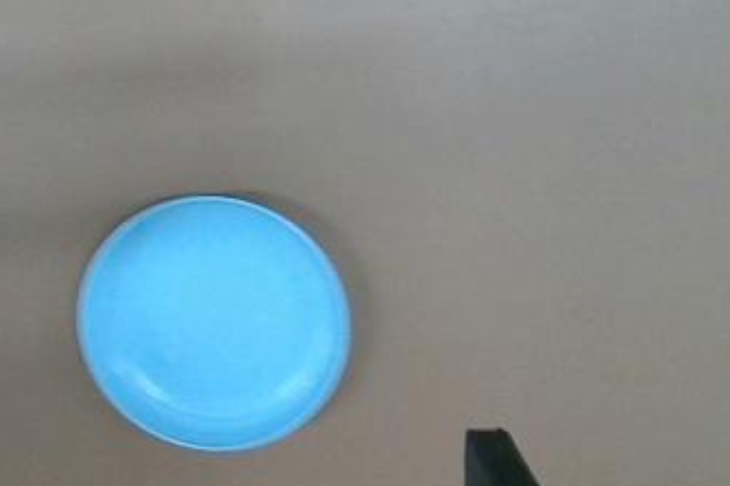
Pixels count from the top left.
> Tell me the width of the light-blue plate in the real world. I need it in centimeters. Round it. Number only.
20
